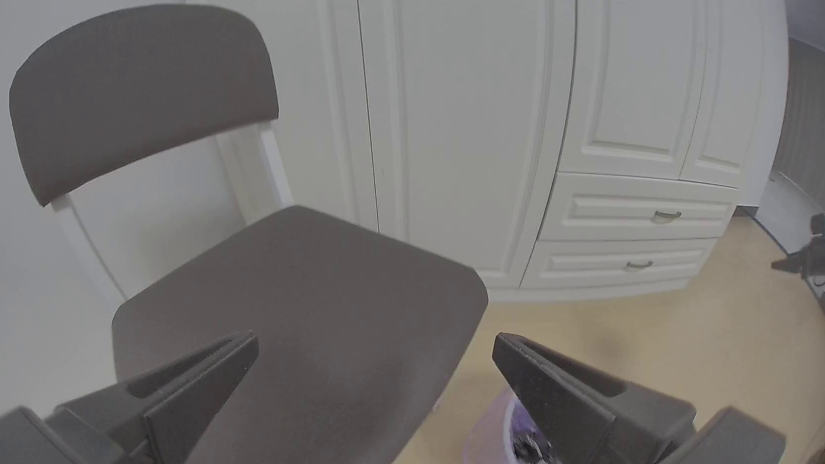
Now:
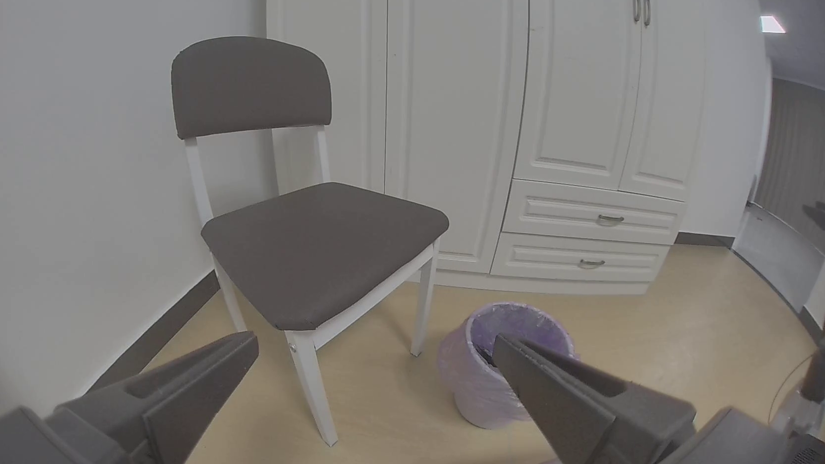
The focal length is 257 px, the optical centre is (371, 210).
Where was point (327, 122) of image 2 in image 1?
[273, 115]
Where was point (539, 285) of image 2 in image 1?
[576, 293]
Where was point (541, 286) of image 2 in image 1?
[578, 294]
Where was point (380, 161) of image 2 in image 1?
[365, 159]
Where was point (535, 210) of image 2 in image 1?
[581, 211]
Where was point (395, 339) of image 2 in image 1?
hidden
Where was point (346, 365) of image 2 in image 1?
hidden
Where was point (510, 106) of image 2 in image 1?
[554, 66]
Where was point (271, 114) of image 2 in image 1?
[167, 127]
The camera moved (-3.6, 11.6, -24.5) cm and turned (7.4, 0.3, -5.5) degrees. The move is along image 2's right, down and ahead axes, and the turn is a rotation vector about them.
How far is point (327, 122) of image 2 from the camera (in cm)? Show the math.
Match in image 1: (273, 115)
Lens distortion: too large to triangulate
Estimated depth: about 67.0 cm
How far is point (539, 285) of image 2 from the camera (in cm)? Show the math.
Match in image 1: (576, 293)
Lens distortion: too large to triangulate
Estimated depth: about 86.1 cm
